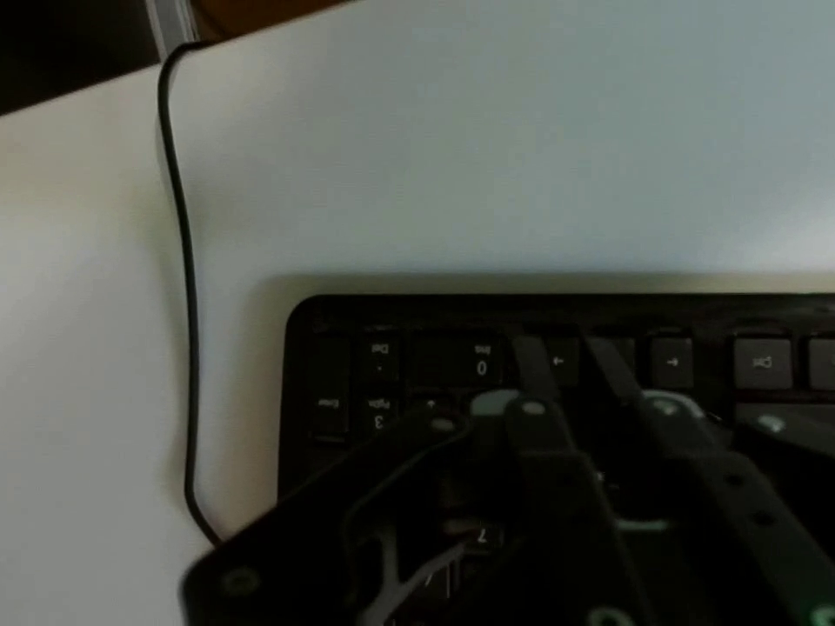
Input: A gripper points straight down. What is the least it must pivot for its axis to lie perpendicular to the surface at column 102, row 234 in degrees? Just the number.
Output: 0
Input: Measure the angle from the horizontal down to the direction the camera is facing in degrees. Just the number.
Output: 79
